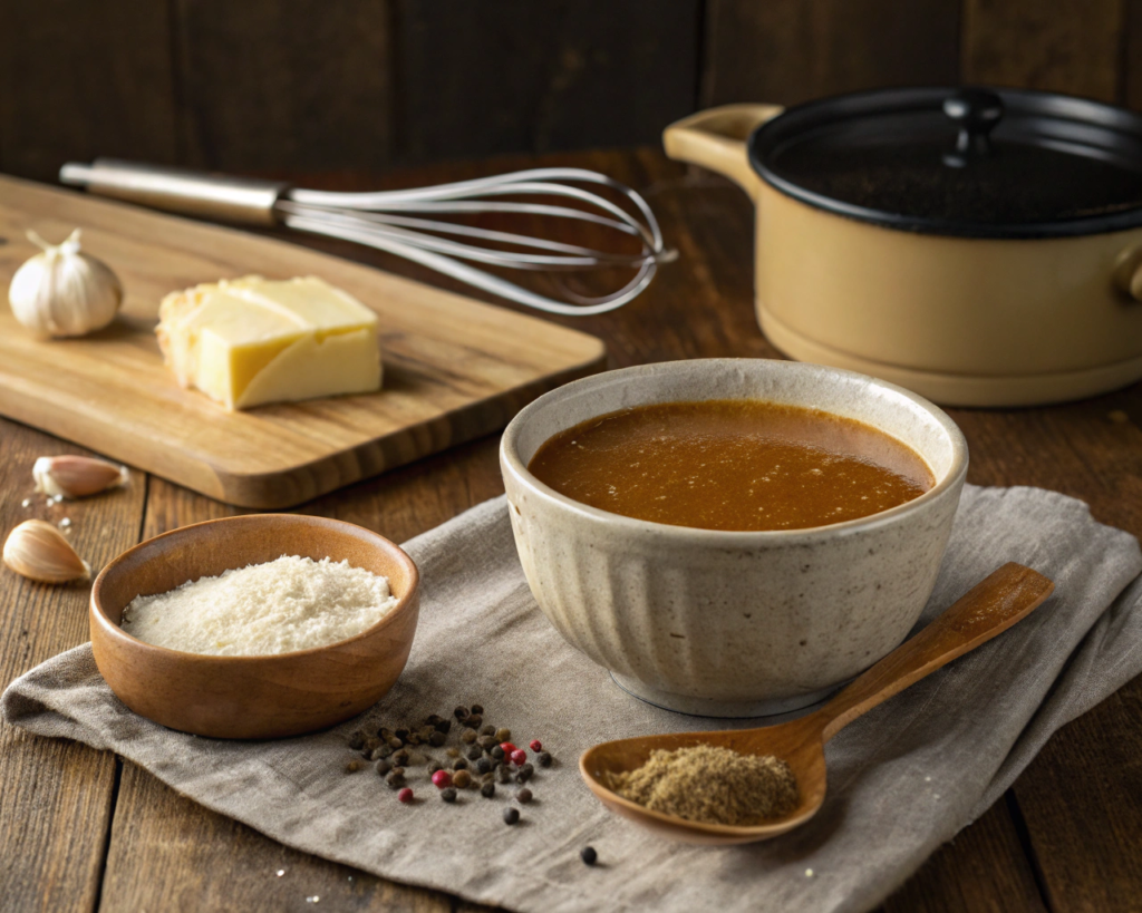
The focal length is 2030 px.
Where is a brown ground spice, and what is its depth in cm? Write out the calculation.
Position in the image: (710, 786)
Edge pixels: (610, 777), (795, 790)
Apparent size = √((795 - 610)² + (790 - 777)²) = 185 px
Real size ≈ 4.8 cm
Distance = focal length · real size / apparent size = 2030 · 4.8 / 185 = 52.7 cm
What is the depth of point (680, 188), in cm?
115.3
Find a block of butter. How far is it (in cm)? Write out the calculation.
Position in the image: (270, 340)
Edge pixels: (155, 331), (377, 347)
Apparent size = √((377 - 155)² + (347 - 331)²) = 223 px
Real size ≈ 8.8 cm
Distance = focal length · real size / apparent size = 2030 · 8.8 / 223 = 80.1 cm
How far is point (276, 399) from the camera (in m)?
0.806
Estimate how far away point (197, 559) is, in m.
0.624
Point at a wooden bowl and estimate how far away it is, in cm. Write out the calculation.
Position in the image: (250, 678)
Edge pixels: (93, 639), (415, 623)
Apparent size = √((415 - 93)² + (639 - 623)²) = 322 px
Real size ≈ 9.2 cm
Distance = focal length · real size / apparent size = 2030 · 9.2 / 322 = 58.0 cm
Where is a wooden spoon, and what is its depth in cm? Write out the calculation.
Position in the image: (825, 720)
Edge pixels: (627, 816), (1052, 586)
Apparent size = √((1052 - 627)² + (816 - 586)²) = 483 px
Real size ≈ 13.5 cm
Distance = focal length · real size / apparent size = 2030 · 13.5 / 483 = 56.7 cm
